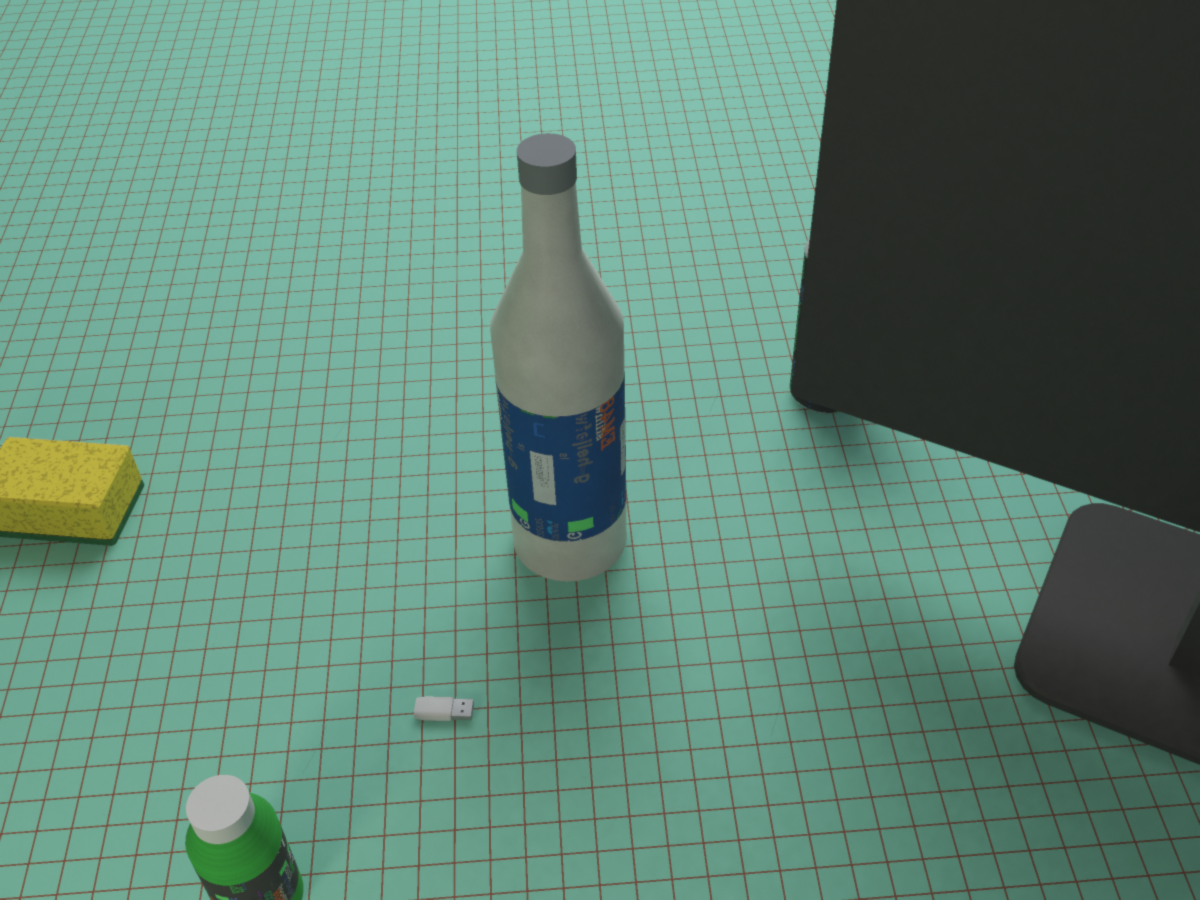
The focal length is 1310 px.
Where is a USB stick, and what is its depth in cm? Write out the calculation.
Pixel: (443, 709)
Edge pixels: (415, 709), (472, 709)
Apparent span = 472 - 415 = 57 px
True span: about 3.4 cm
Depth = focal length * true span / apparent span = 1310 * 3.4 / 57 = 78.1 cm
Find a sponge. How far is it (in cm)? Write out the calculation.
Pixel: (66, 490)
Edge pixels: (67, 541), (74, 442)
Apparent span = sqrt((74 - 67)^2 + (541 - 442)^2) = 99 px
True span: about 6.7 cm
Depth = focal length * true span / apparent span = 1310 * 6.7 / 99 = 88.7 cm
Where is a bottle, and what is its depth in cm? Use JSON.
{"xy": [239, 844], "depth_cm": 63.5}
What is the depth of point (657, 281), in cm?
106.0
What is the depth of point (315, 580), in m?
0.853
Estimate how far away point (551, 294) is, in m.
0.698
